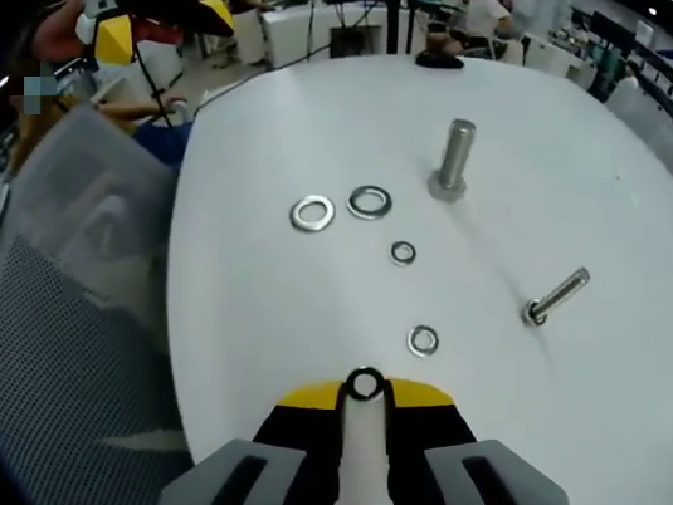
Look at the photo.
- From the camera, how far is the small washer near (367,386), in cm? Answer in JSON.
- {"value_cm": 12.6}
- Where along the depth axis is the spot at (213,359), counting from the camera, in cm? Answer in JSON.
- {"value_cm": 14.4}
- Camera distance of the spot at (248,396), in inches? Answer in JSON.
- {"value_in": 5.2}
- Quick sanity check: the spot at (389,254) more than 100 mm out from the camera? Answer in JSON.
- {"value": true}
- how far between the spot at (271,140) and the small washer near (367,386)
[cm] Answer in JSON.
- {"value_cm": 25.4}
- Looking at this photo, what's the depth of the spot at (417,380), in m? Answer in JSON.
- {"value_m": 0.129}
